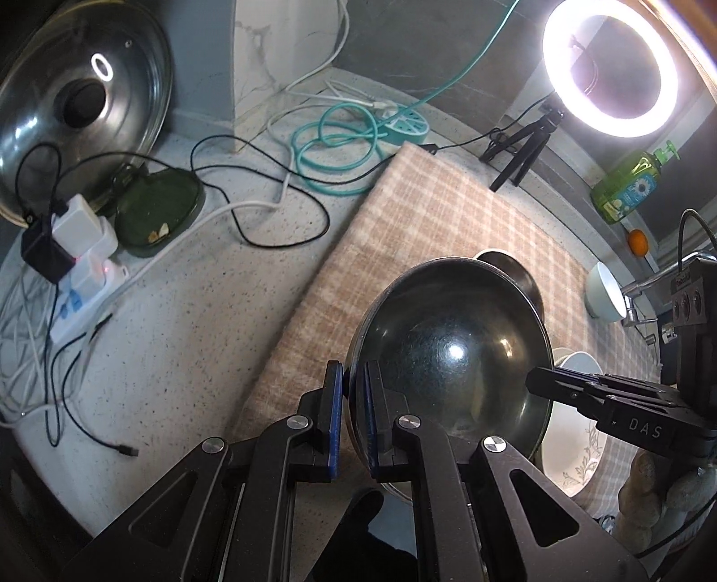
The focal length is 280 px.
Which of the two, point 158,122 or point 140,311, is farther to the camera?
point 158,122

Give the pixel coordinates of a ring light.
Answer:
(609, 72)

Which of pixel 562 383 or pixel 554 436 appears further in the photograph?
pixel 554 436

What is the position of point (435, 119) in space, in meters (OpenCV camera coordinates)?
(0.161, -0.351, 0.445)

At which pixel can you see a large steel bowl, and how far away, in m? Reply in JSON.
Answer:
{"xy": [448, 353], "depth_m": 0.163}

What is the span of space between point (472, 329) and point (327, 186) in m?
0.267

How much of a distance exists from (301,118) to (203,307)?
352mm

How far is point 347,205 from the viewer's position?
33.8cm

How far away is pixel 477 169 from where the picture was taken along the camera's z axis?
45.5cm

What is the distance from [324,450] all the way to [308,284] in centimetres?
22.7

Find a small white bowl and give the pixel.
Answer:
(604, 291)

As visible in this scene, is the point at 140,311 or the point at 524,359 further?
the point at 140,311

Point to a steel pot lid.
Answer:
(81,103)

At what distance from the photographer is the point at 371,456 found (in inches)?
2.74

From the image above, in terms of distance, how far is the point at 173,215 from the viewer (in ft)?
0.876

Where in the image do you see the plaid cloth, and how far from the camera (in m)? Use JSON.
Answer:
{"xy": [425, 214], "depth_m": 0.321}

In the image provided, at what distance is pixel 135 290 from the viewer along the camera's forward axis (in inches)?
9.25

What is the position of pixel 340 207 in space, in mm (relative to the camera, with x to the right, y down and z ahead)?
(-16, -112, 334)

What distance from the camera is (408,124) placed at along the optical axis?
0.409 m

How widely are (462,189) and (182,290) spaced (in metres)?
0.393

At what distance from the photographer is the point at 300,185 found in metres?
0.333

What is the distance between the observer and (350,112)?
0.430 m

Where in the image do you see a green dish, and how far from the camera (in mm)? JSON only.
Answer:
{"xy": [156, 214], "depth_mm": 261}
